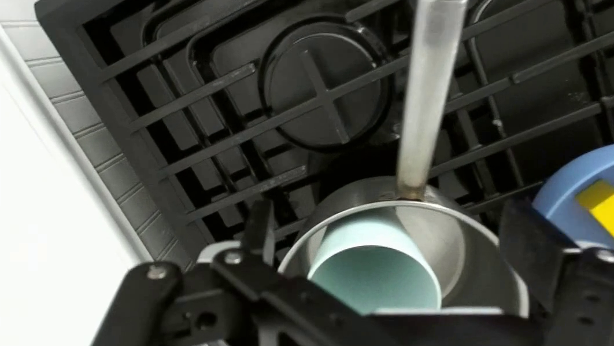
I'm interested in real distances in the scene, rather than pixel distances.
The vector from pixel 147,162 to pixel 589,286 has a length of 373 mm.
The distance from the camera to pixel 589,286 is 96 mm.
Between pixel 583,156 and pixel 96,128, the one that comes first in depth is pixel 583,156.
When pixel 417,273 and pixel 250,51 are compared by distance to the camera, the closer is pixel 417,273.
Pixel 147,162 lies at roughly 400 mm from the camera.
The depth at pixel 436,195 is 324 mm.
